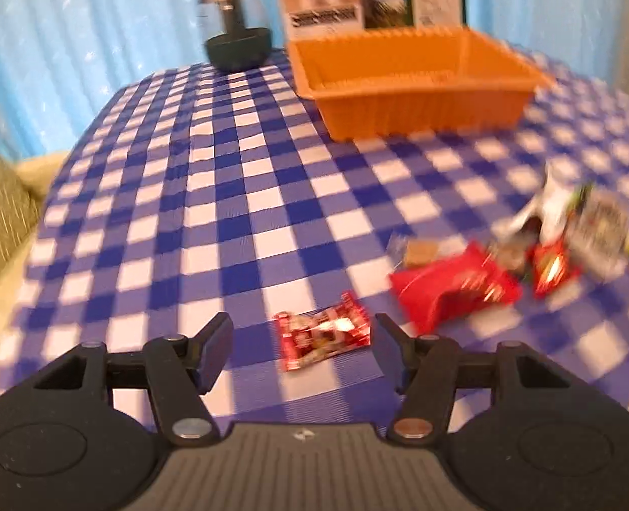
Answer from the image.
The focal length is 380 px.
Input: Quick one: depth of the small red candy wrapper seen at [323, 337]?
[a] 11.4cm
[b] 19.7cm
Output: b
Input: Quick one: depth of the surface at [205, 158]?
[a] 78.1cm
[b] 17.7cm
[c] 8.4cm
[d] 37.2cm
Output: d
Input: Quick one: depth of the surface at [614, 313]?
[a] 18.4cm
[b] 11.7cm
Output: a
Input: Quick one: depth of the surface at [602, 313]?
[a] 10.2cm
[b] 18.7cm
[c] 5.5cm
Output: b
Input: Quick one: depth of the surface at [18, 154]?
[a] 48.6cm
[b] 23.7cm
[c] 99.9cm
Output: c
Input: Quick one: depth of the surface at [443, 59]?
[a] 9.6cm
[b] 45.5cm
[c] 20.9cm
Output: b
